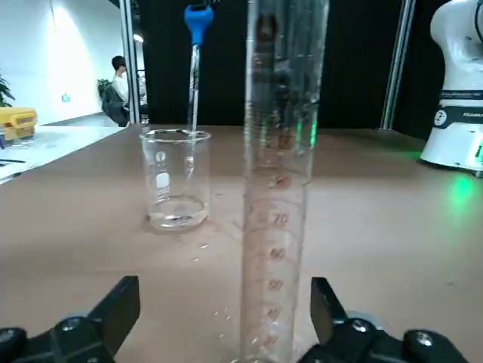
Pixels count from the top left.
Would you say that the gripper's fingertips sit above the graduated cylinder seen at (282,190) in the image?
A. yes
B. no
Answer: B
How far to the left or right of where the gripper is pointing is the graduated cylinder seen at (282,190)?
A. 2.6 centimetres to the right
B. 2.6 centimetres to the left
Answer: A
